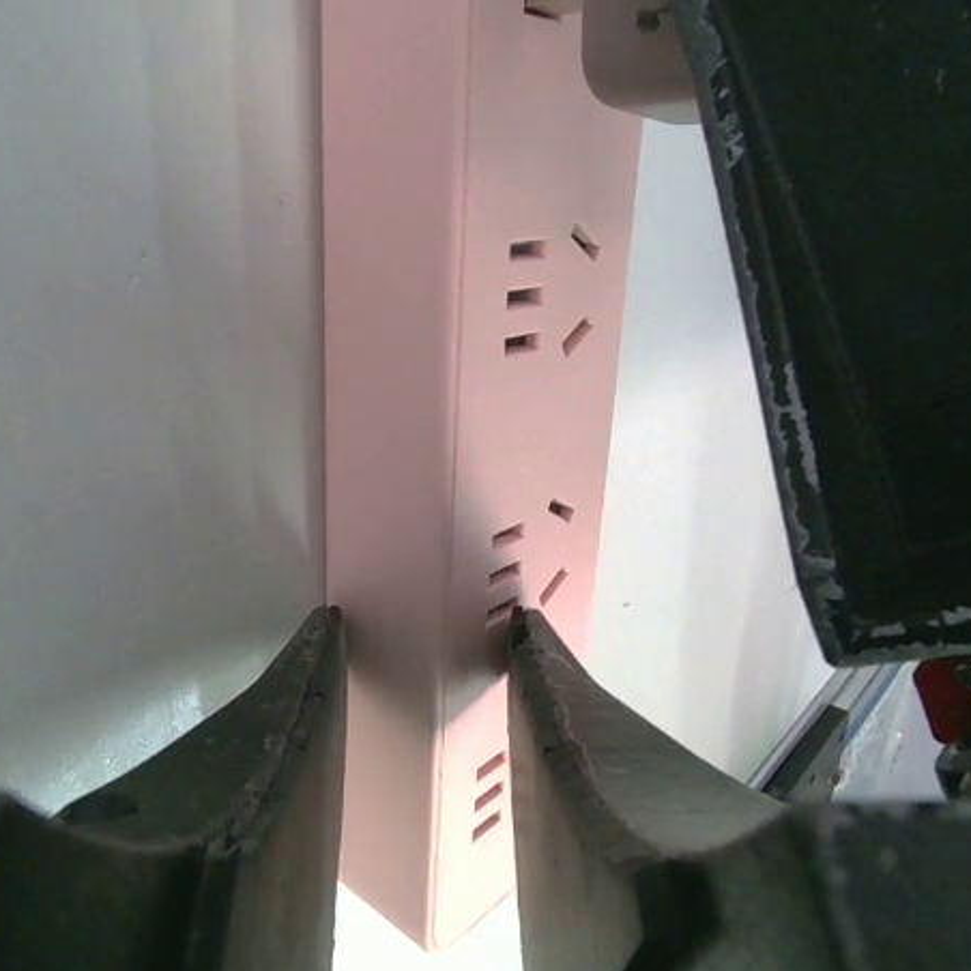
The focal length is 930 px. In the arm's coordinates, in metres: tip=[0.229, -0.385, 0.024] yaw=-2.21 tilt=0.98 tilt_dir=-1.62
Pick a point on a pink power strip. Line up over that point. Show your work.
Pink power strip: pixel (482, 160)
Spot straight below the gripper: (429, 629)
Error right in the image: about -0.002 m
Error up in the image: about 0.070 m
Image right, in the arm's axes = (cos(yaw), sin(yaw)) = (cos(-2.21), sin(-2.21)) = (-0.597, -0.803)
Image up, in the arm's axes = (-sin(yaw), cos(yaw)) = (0.803, -0.597)
Move = error right * image right + error up * image up = -0.002 * (-0.597, -0.803) + 0.070 * (0.803, -0.597) = (0.057, -0.040) m
Target = tip + move = (0.229, -0.385) + (0.057, -0.040) = (0.286, -0.425) m
Distance to move = sqrt(0.057^2 + (-0.040)^2) = 0.070 m
Lined up to begin with (within 0.02 m)? 0.070 >= 0.02, so no
